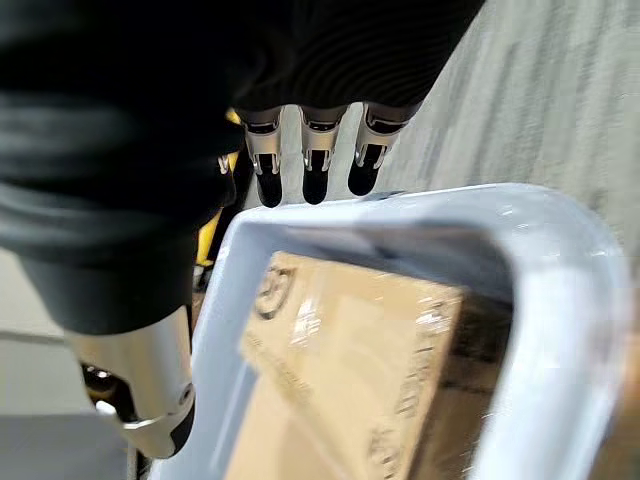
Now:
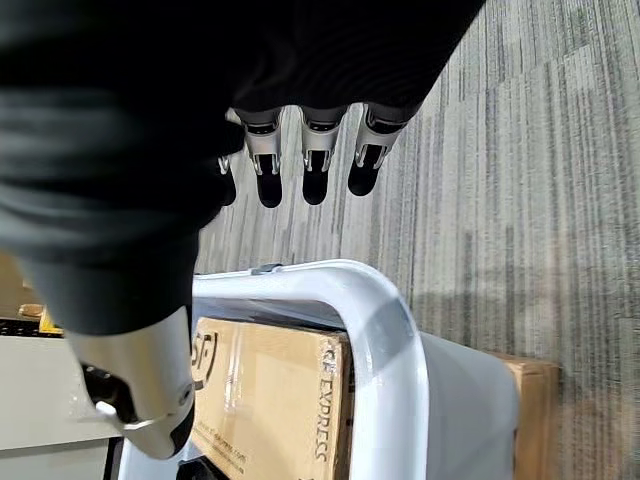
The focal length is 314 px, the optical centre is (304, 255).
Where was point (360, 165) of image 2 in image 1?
on the gripper
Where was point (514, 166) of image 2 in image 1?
out of view
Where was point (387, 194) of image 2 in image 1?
[497, 138]
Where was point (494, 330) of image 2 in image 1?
hidden
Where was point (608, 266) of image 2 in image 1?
out of view
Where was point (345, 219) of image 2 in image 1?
[438, 165]
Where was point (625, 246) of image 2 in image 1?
out of view
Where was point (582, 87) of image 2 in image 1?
out of view
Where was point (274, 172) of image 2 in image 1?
on the gripper
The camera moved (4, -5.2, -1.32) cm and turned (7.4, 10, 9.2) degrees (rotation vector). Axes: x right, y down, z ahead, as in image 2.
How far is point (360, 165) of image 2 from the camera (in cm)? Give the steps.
In image 1: it moves with the camera, so can't triangulate
Depth by eye ≈ 16.3 cm
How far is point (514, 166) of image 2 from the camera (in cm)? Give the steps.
In image 1: out of view, so can't triangulate
Depth by eye ≈ 51.4 cm
